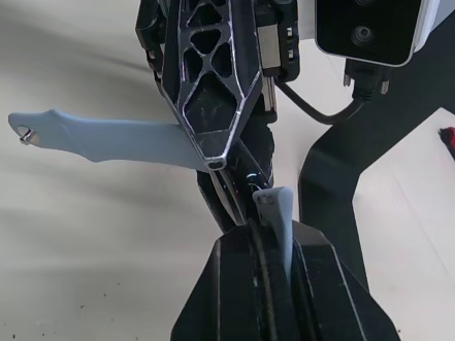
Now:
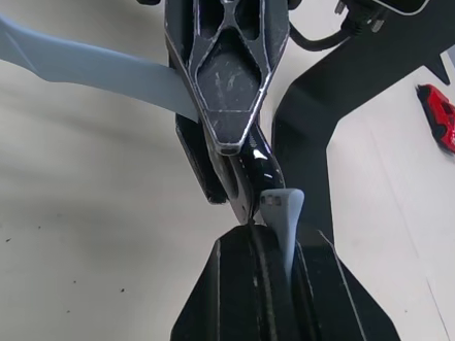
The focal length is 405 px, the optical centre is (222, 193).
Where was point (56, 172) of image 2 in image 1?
[115, 246]
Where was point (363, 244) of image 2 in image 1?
[400, 288]
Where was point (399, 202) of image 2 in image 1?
[433, 244]
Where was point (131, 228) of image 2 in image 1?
[180, 289]
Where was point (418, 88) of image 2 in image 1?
[440, 131]
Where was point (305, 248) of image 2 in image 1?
on the gripper
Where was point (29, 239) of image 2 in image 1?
[97, 304]
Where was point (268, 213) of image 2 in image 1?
on the gripper
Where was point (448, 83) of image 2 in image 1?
out of view
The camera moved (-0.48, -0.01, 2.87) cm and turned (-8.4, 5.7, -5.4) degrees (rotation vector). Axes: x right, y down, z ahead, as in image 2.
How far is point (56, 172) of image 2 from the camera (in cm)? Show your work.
Same point in image 1: (115, 246)
Lens distortion: small
Without the rotation = (115, 246) rotated by (8.4, -5.7, 5.4) degrees = (70, 175)
Disparity in x = 70 − 56 = 14 px
Pixels from centre = 70 − 222 = -152 px
Depth = (focal length × move right − pixels from centre × move ahead) / disparity = (405 × (-0.48) − (-152) × 2.87) / 14 = (-194.4 − (-436.24)) / 14 = 241.84 / 14 = 17.3 cm
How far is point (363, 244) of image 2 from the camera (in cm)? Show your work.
Same point in image 1: (400, 288)
Lens distortion: small
Without the rotation = (400, 288) rotated by (8.4, -5.7, 5.4) degrees = (344, 238)
Disparity in x = 344 − 363 = -19 px
Pixels from centre = 344 − 222 = 122 px
Depth = (focal length × move right − pixels from centre × move ahead) / disparity = (405 × (-0.48) − 122 × 2.87) / (-19) = (-194.4 − 350.14) / (-19) = -544.54 / (-19) = 28.7 cm
